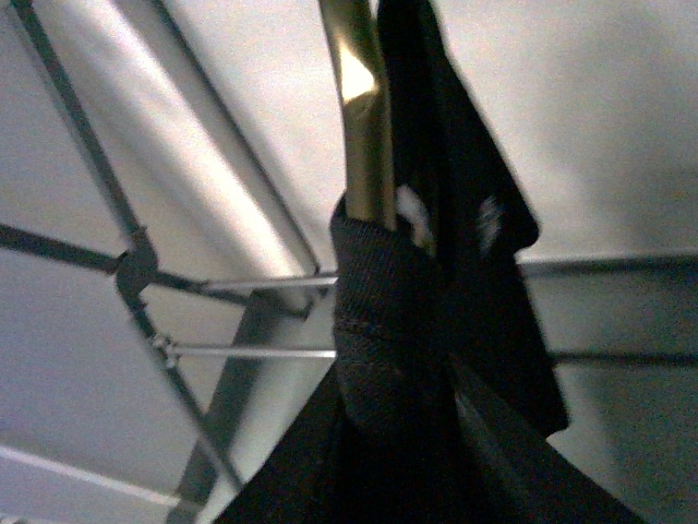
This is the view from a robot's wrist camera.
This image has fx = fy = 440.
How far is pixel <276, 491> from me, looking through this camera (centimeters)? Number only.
6.1

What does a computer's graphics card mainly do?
Renders images for display

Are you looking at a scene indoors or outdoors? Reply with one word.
Indoors

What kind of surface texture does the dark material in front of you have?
It has a matte, woven-looking texture.

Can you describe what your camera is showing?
I see dark fabric around a shiny, brass-coloured bar in the foreground, with a frame of thin metal rods and pale surfaces blurred behind it.

